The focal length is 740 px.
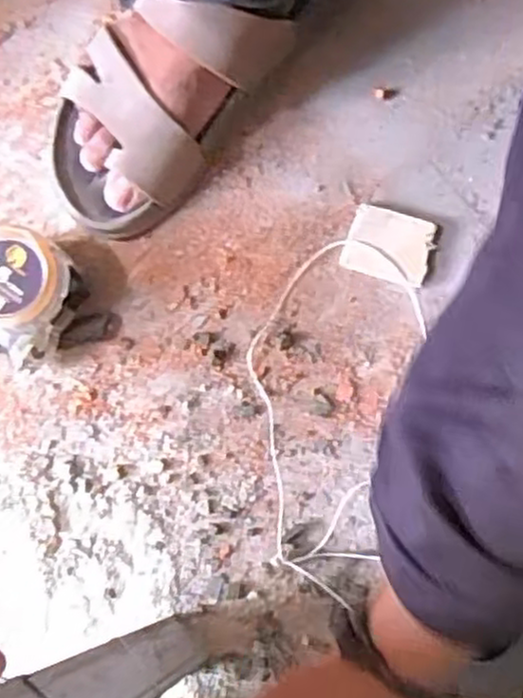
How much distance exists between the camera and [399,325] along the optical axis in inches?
18.86

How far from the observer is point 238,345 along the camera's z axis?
0.490 metres

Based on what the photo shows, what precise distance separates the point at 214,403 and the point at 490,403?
10.55 inches

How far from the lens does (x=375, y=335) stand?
1.575 ft

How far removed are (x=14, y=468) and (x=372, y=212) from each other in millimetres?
288

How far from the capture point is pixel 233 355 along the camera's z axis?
0.489 metres

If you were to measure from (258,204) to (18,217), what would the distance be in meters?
0.165

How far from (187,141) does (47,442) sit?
0.705 ft

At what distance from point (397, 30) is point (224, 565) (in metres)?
0.387

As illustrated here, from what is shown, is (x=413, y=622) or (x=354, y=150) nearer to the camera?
(x=413, y=622)

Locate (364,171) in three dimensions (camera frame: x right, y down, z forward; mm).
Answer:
(72, -119, 511)

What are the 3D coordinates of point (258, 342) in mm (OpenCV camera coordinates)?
(-1, -3, 489)

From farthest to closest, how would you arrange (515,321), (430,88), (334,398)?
(430,88) → (334,398) → (515,321)

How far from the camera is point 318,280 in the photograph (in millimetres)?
496

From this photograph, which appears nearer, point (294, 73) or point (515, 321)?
point (515, 321)

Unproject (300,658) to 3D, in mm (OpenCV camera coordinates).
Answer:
(24, 188, 431)

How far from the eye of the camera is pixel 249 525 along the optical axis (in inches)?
18.05

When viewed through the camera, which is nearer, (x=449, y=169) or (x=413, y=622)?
(x=413, y=622)

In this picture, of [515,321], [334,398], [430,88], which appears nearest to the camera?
[515,321]

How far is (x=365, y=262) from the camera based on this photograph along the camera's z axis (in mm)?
488

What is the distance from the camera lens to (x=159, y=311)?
1.647ft

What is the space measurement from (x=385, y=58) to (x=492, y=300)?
337mm

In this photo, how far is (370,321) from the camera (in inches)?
19.00
